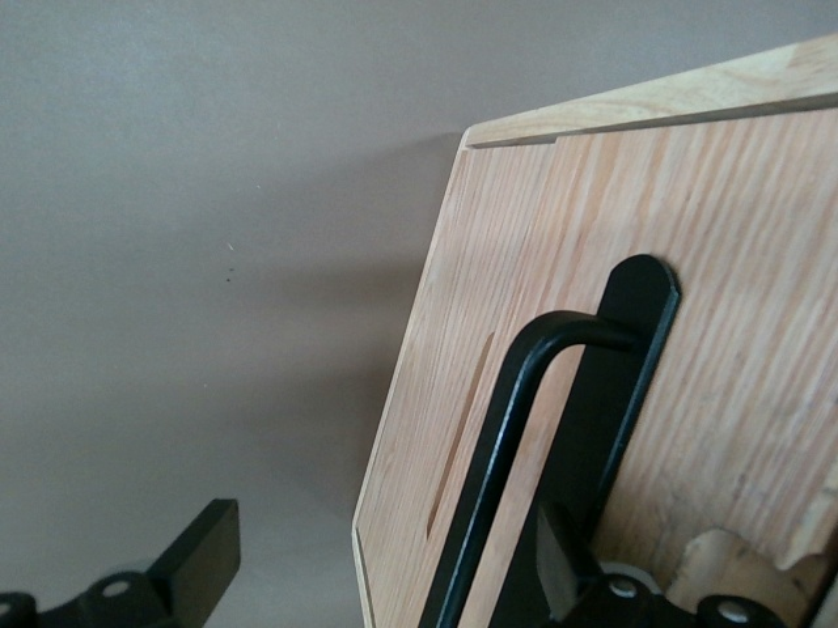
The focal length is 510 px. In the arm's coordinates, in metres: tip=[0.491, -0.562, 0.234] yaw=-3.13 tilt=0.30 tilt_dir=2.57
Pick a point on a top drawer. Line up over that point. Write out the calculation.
Top drawer: pixel (709, 378)
Where the gripper would land: (325, 295)
Error right in the picture ≈ 0.069 m
Error up in the picture ≈ 0.051 m (measured in the arm's xy plane; from this camera angle, the point appears below the landing spot)
Picture right, in the arm's axes = (cos(yaw), sin(yaw)) = (cos(-3.13), sin(-3.13)) = (-1.000, -0.012)
Picture up, in the arm's axes = (-sin(yaw), cos(yaw)) = (0.012, -1.000)
Move = error right · picture right + error up · picture up = 0.069 · (-1.000, -0.012) + 0.051 · (0.012, -1.000) = (-0.068, -0.052) m
Goal = tip + move = (0.491, -0.562) + (-0.068, -0.052) = (0.423, -0.614) m
Length of the move = √((-0.068)² + (-0.052)²) = 0.086 m
Lined up to begin with (within 0.02 m)? 0.086 ≥ 0.02, so no
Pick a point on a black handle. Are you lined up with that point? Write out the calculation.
Black handle: pixel (498, 440)
Where the gripper would land: (325, 295)
Error right in the picture ≈ 0.026 m
Error up in the picture ≈ 0.029 m (measured in the arm's xy plane; from this camera angle, the point appears below the landing spot)
Picture right, in the arm's axes = (cos(yaw), sin(yaw)) = (cos(-3.13), sin(-3.13)) = (-1.000, -0.012)
Picture up, in the arm's axes = (-sin(yaw), cos(yaw)) = (0.012, -1.000)
Move = error right · picture right + error up · picture up = 0.026 · (-1.000, -0.012) + 0.029 · (0.012, -1.000) = (-0.026, -0.029) m
Goal = tip + move = (0.491, -0.562) + (-0.026, -0.029) = (0.465, -0.591) m
Length of the move = √((-0.026)² + (-0.029)²) = 0.039 m
Lined up (within 0.02 m)? 0.039 ≥ 0.02, so no
